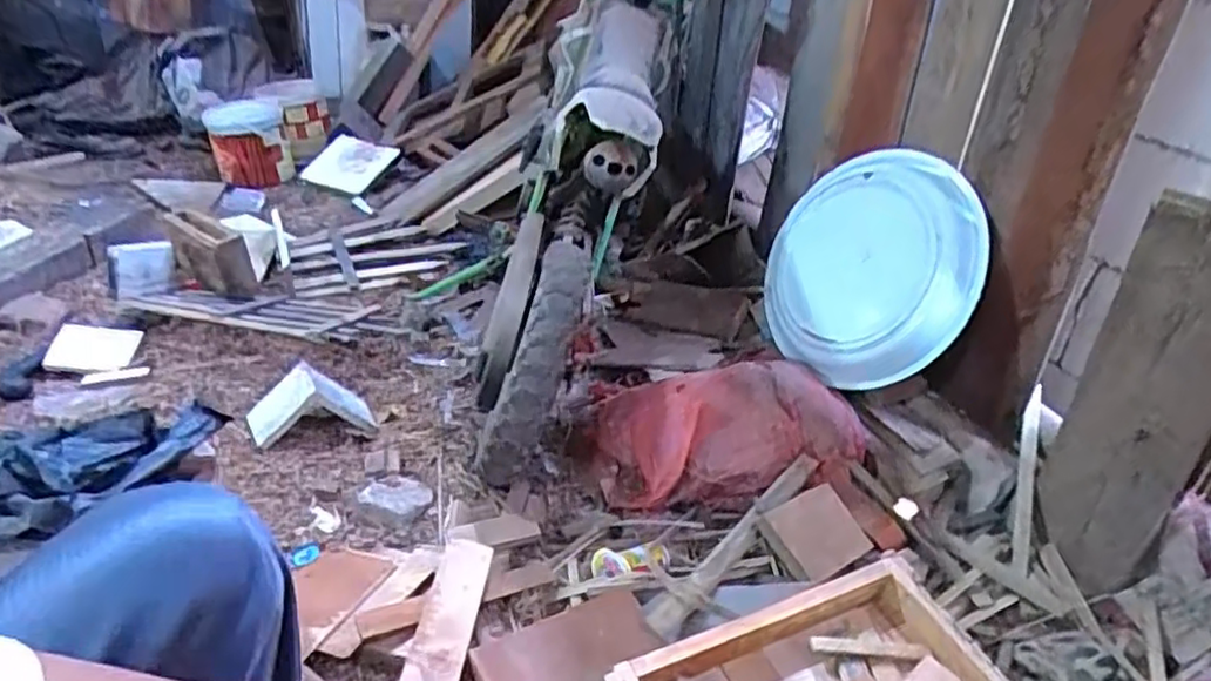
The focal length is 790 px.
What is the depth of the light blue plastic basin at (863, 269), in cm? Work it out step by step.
Endpoints: (878, 149), (876, 389)
True size ≈ 38.1 cm
Size in the image = √((878 - 876)² + (389 - 149)²) = 240 px
Distance = focal length × true size / size in the image = 790 × 38.1 / 240 = 125.4 cm
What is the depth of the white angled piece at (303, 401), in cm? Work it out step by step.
Endpoints: (247, 424), (368, 405)
True size ≈ 18.6 cm
Size in the image = √((368 - 247)² + (424 - 405)²) = 122 px
Distance = focal length × true size / size in the image = 790 × 18.6 / 122 = 120.4 cm
